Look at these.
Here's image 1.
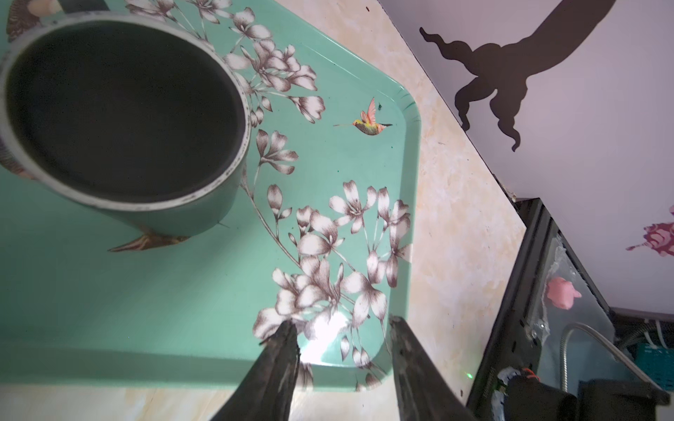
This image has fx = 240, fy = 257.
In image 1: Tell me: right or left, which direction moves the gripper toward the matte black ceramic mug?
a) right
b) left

b

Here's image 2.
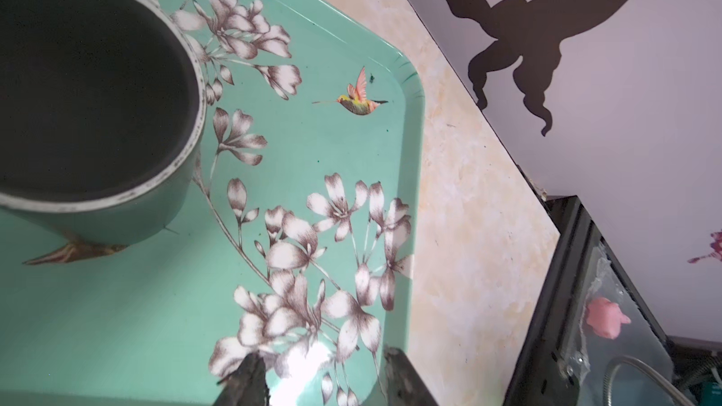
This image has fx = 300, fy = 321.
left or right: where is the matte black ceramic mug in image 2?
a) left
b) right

a

